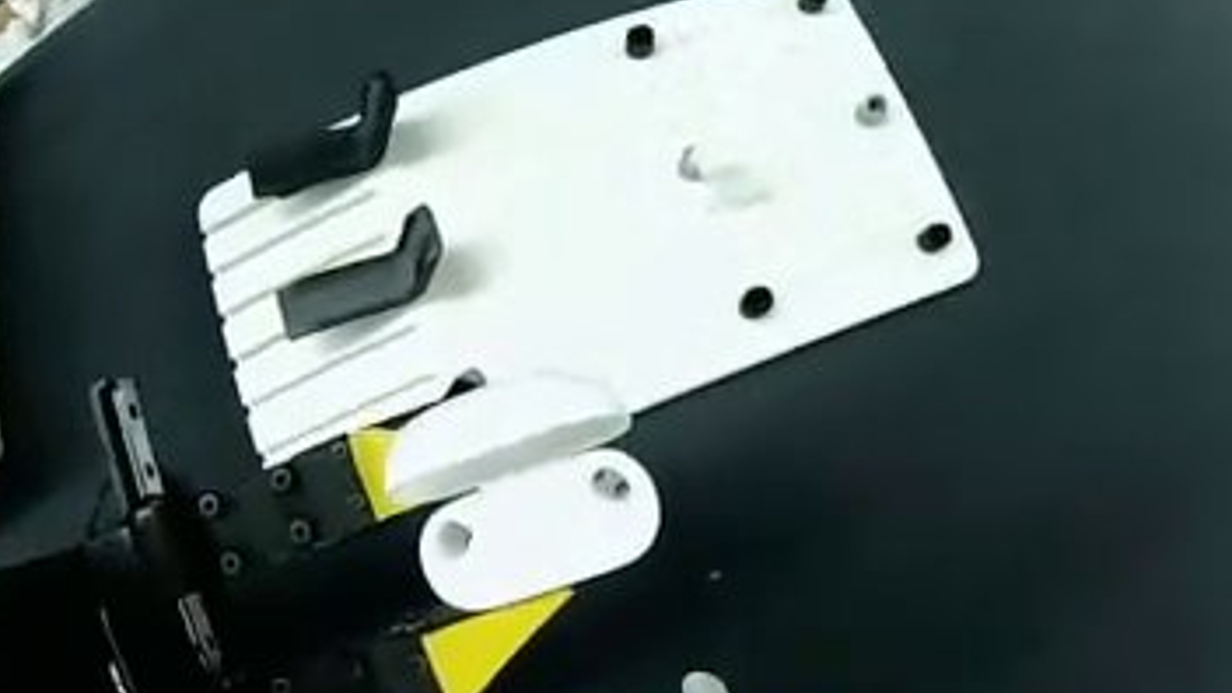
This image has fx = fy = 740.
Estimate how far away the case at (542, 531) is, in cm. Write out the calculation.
Actual size ≈ 5.0 cm
Edge pixels: (426, 574), (656, 490)
Apparent size = √((656 − 426)² + (574 − 490)²) = 245 px
Distance from the camera = focal length × actual size / apparent size = 740 × 5.0 / 245 = 15.1 cm
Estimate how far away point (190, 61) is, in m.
0.262
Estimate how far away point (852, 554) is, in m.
0.285
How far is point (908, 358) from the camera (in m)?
0.289
